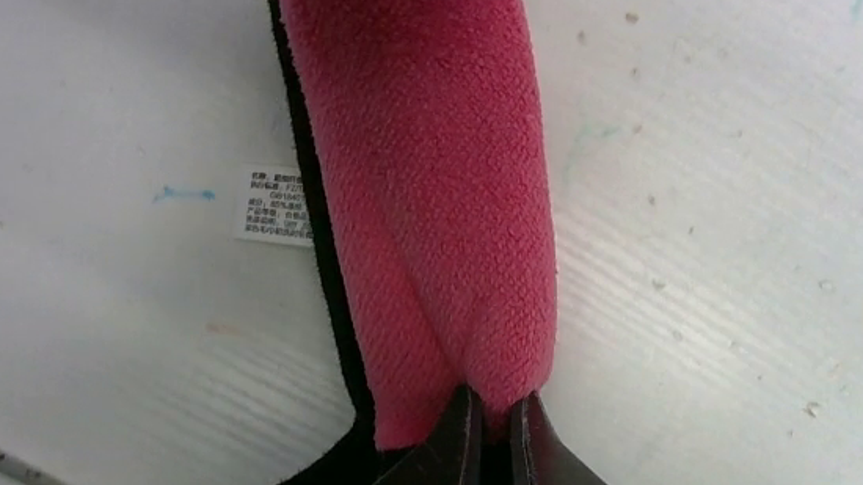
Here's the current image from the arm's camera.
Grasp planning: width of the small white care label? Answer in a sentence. The small white care label has a width of 18 millimetres.
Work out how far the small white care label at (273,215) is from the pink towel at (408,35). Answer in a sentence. distance from the small white care label at (273,215) to the pink towel at (408,35) is roughly 64 millimetres
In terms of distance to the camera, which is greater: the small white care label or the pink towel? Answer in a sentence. When the small white care label and the pink towel are compared by camera distance, the farther is the small white care label.
